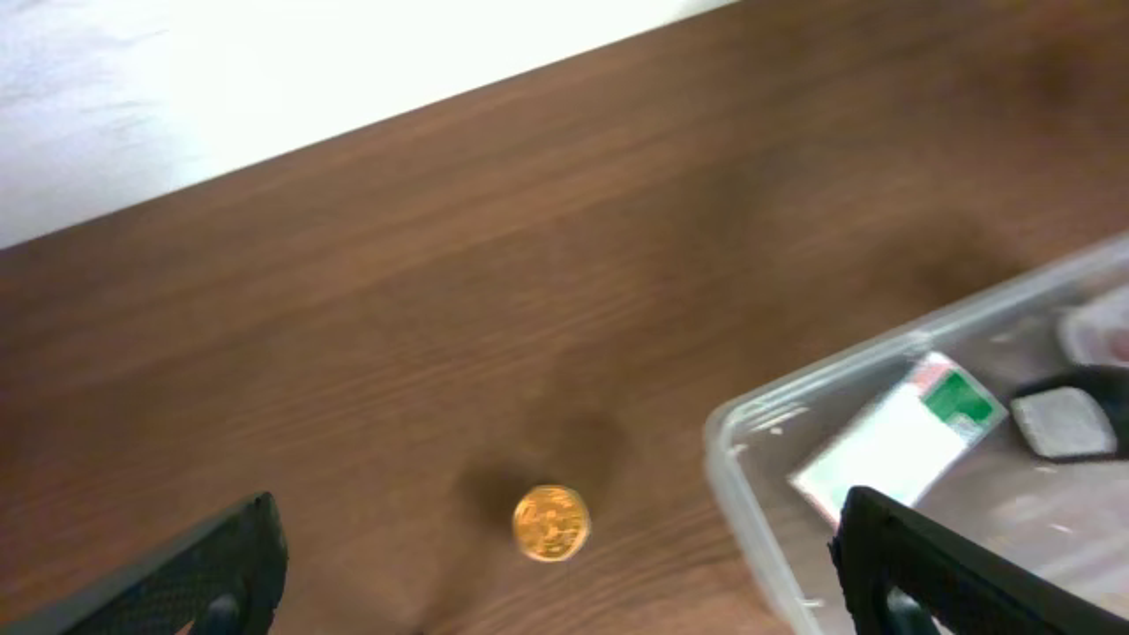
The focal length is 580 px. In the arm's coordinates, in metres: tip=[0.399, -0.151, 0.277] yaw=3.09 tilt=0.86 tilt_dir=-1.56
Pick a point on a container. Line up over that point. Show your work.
Container: pixel (1041, 512)
Going straight down, the gripper lands at: (594, 550)
Error right in the picture ≈ 0.272 m
Error up in the picture ≈ 0.023 m
Picture right, in the arm's axes = (cos(yaw), sin(yaw)) = (cos(3.09), sin(3.09)) = (-0.999, 0.052)
Picture up, in the arm's axes = (-sin(yaw), cos(yaw)) = (-0.052, -0.999)
Move = error right * picture right + error up * picture up = 0.272 * (-0.999, 0.052) + 0.023 * (-0.052, -0.999) = (-0.273, -0.009) m
New position = tip + move = (0.399, -0.151) + (-0.273, -0.009) = (0.126, -0.160) m
Length of the move = sqrt((-0.273)^2 + (-0.009)^2) = 0.273 m
Lined up to begin with (within 0.02 m)? 0.273 >= 0.02, so no
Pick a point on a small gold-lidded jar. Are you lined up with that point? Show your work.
Small gold-lidded jar: pixel (551, 514)
Going straight down, the gripper lands at: (594, 550)
Error right in the picture ≈ -0.023 m
Error up in the picture ≈ 0.019 m
Picture right, in the arm's axes = (cos(yaw), sin(yaw)) = (cos(3.09), sin(3.09)) = (-0.999, 0.052)
Picture up, in the arm's axes = (-sin(yaw), cos(yaw)) = (-0.052, -0.999)
Move = error right * picture right + error up * picture up = -0.023 * (-0.999, 0.052) + 0.019 * (-0.052, -0.999) = (0.022, -0.020) m
New position = tip + move = (0.399, -0.151) + (0.022, -0.020) = (0.421, -0.171) m
Length of the move = sqrt(0.022^2 + (-0.020)^2) = 0.030 m
Lined up (within 0.02 m)? 0.030 >= 0.02, so no
